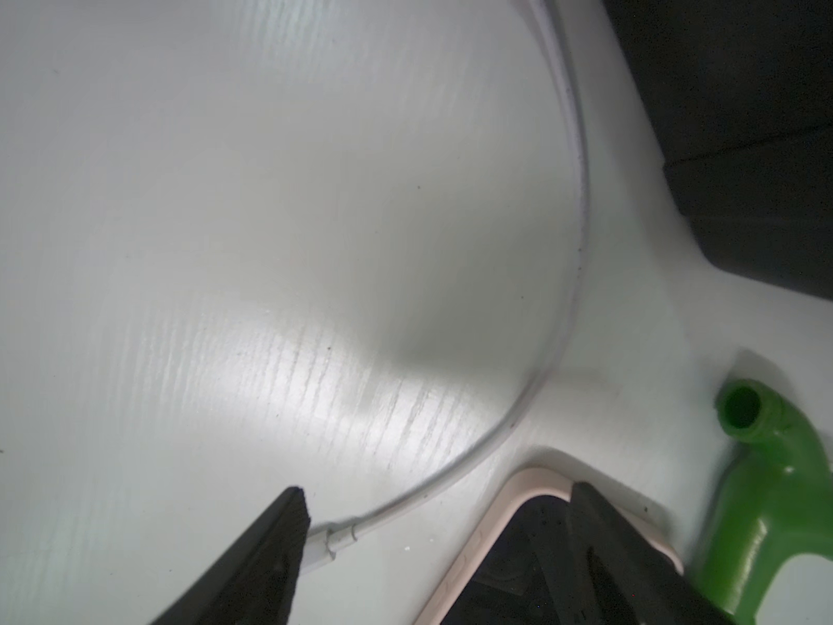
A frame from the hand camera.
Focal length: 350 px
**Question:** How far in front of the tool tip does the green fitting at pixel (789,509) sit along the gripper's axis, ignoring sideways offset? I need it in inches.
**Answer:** Looks like 0.7in.

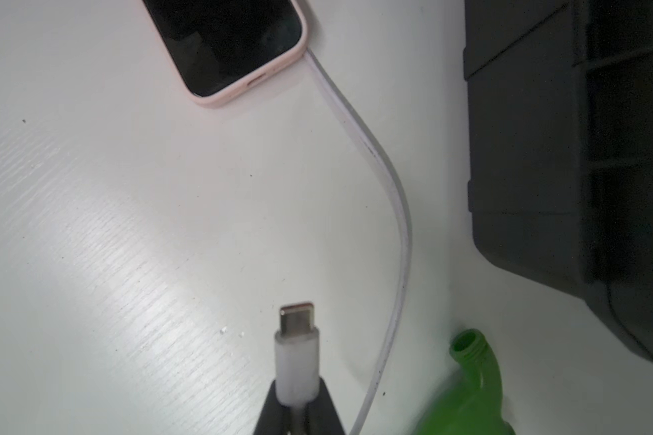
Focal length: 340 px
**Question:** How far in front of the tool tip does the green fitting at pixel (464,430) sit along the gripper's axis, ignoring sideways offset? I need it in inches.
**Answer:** Looks like 1.7in.

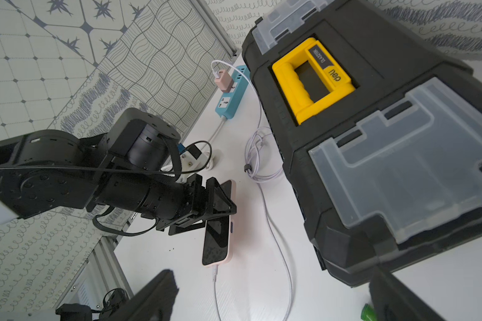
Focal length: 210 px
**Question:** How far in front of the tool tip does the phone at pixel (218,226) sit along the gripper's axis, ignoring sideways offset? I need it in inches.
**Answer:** Looks like 9.1in.

